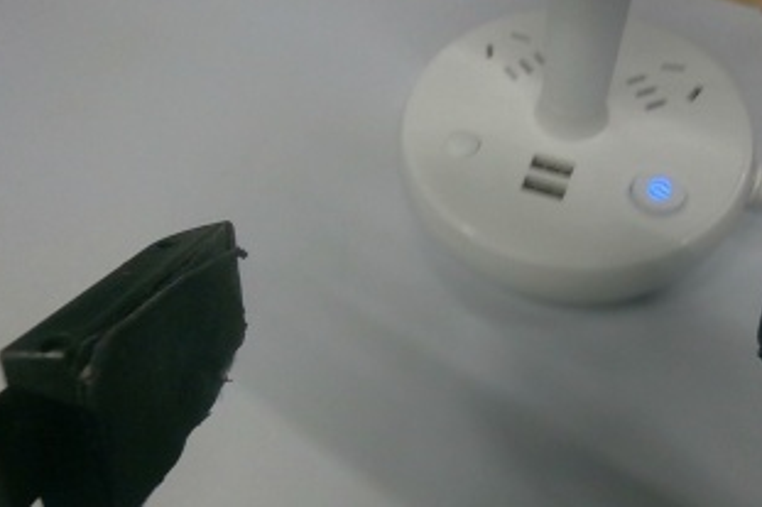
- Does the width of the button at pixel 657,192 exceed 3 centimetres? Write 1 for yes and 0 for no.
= 0
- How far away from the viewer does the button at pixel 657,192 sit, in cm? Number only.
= 16.0
